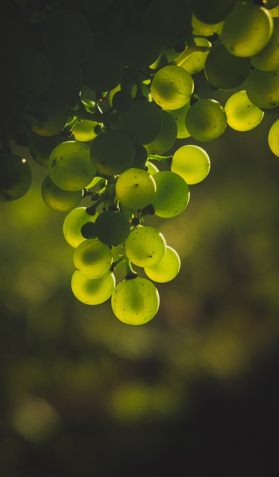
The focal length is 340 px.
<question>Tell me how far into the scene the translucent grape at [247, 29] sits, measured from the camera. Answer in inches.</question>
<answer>3.2 in.</answer>
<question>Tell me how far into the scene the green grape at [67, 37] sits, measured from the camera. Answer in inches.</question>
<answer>3.2 in.</answer>
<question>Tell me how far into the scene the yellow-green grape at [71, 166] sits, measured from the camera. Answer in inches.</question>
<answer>3.9 in.</answer>
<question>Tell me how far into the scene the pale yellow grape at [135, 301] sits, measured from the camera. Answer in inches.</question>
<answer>4.4 in.</answer>
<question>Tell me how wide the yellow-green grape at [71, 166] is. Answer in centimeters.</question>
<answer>1.5 cm.</answer>
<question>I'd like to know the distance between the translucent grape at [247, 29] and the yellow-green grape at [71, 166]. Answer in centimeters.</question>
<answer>5.8 cm.</answer>
